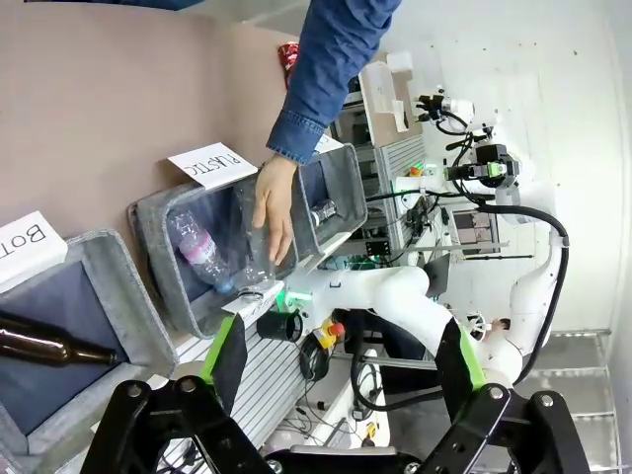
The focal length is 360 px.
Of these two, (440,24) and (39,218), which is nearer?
(39,218)

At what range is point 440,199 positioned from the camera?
253.3 cm

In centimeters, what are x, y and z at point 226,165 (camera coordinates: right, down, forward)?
(-15.1, -12.8, 57.5)

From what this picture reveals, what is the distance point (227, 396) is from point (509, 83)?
10.922ft

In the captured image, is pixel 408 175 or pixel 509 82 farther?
pixel 509 82

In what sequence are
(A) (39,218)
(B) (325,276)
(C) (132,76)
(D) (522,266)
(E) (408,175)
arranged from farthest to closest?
(D) (522,266), (E) (408,175), (B) (325,276), (C) (132,76), (A) (39,218)

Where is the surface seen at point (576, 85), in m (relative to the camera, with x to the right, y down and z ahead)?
(2.209, -1.335, 2.266)

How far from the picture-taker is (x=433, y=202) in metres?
2.313

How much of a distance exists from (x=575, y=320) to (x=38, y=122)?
13.582 feet

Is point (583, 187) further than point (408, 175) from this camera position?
Yes

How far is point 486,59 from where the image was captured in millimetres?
2614

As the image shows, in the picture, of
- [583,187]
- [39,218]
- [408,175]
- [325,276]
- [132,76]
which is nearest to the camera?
[39,218]

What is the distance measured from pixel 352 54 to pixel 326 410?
41.10 inches

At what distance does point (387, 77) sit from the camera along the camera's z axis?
2.014 meters

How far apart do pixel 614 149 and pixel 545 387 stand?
7.259ft

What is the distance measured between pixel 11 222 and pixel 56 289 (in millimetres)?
110

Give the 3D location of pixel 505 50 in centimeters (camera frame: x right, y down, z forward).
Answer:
(163.2, -166.0, 249.5)

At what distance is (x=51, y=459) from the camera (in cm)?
28.4

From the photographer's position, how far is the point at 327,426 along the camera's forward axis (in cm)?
103.4

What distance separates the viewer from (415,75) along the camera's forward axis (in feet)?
9.857

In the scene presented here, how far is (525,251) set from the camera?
297.0 centimetres

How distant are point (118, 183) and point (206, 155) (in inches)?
6.22

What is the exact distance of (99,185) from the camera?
17.78 inches
